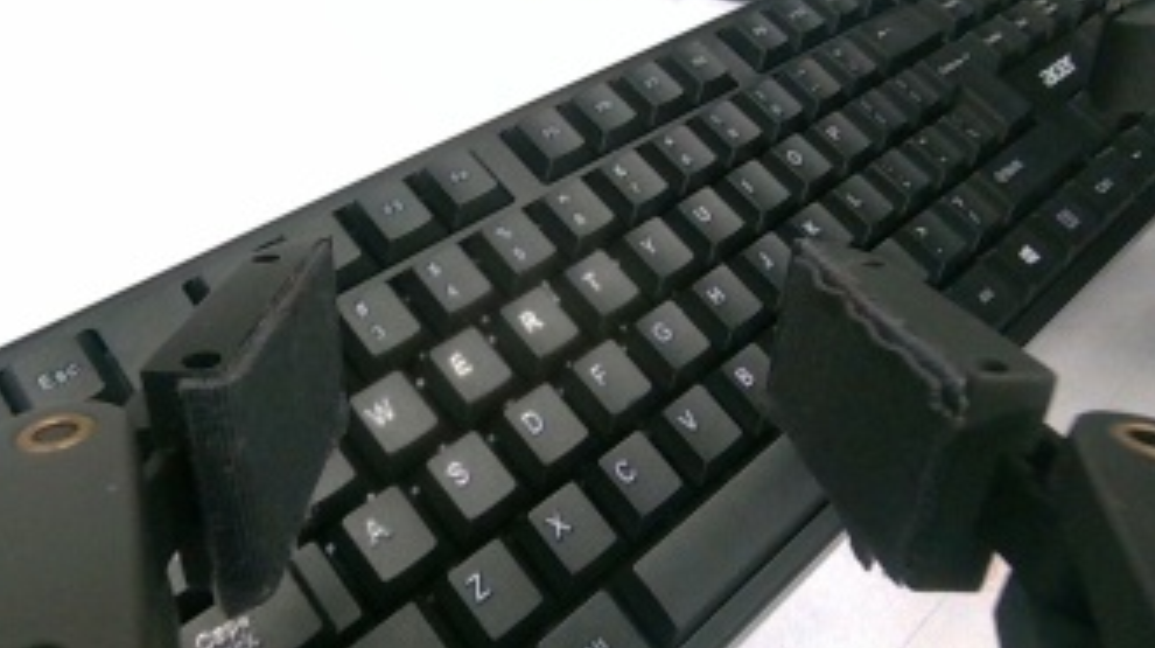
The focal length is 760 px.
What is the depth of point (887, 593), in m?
0.167
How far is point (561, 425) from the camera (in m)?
0.154
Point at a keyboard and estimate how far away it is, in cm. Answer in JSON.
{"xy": [572, 516], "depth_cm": 14.5}
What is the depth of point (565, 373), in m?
0.162
